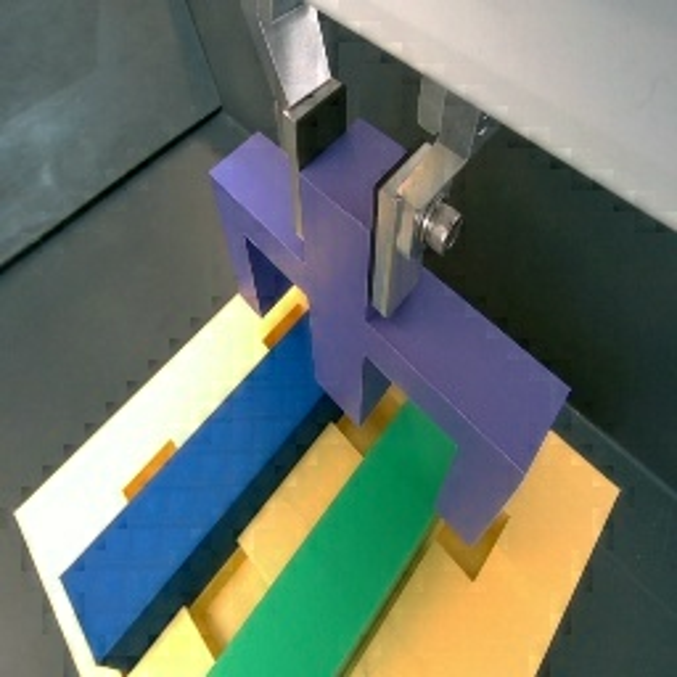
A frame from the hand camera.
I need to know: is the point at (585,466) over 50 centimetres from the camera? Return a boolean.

False

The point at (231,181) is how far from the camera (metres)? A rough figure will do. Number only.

0.19

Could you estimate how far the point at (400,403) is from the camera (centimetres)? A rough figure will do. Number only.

24

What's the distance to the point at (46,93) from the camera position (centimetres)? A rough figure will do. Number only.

40

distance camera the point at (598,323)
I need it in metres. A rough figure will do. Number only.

0.26

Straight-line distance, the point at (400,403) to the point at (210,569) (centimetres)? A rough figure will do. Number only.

12

